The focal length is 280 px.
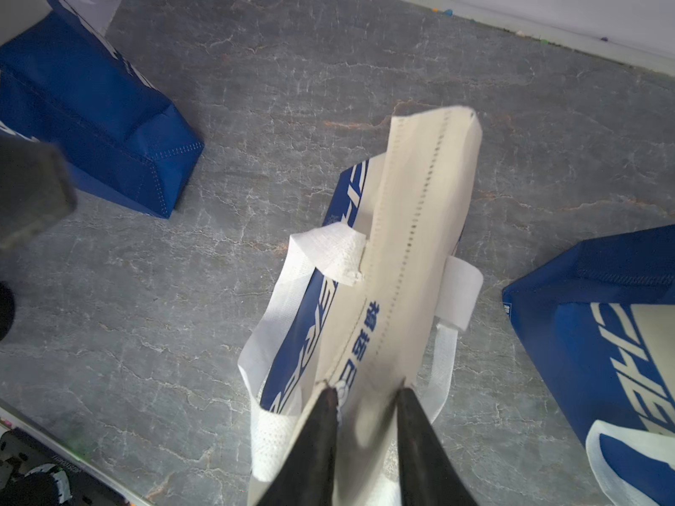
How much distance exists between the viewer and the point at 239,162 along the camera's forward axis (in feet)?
1.346

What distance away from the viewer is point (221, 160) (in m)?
0.416

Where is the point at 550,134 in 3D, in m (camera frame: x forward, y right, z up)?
(0.325, 0.266, 0.138)

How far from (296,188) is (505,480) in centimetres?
40.8

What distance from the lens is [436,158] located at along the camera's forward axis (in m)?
0.090

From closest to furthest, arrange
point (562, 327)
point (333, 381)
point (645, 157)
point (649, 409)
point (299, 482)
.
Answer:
point (299, 482) < point (333, 381) < point (649, 409) < point (562, 327) < point (645, 157)

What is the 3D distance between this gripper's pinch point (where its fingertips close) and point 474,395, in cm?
28.9

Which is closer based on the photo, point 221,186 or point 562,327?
point 562,327

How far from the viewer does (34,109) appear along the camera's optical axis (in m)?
0.262

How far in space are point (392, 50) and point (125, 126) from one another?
34.0 centimetres

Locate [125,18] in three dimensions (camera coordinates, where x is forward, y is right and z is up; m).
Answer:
(0.478, -0.335, 0.350)

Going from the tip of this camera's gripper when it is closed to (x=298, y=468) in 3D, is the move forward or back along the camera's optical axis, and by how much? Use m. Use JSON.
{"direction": "back", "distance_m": 0.030}

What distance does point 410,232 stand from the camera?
92 millimetres

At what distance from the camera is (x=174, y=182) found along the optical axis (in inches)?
15.70

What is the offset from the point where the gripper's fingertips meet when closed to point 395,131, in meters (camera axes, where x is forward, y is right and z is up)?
(0.009, 0.012, 0.091)

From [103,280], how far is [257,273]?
231 mm

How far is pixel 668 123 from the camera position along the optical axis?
29.8 centimetres

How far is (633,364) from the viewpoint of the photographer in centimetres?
15.7

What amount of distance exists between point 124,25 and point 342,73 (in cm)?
37.1

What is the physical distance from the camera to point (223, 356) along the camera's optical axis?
388mm

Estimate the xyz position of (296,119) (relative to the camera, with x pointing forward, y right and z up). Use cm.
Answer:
(39.8, -5.5, 17.3)

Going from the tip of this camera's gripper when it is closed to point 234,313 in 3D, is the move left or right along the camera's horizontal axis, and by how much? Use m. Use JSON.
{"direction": "left", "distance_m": 0.143}

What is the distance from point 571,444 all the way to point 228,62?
0.636 metres

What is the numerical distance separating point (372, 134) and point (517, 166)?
0.188 metres

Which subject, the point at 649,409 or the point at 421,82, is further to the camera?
the point at 421,82

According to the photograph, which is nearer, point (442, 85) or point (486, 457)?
point (486, 457)

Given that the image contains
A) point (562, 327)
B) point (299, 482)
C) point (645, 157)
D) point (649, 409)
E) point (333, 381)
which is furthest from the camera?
point (645, 157)
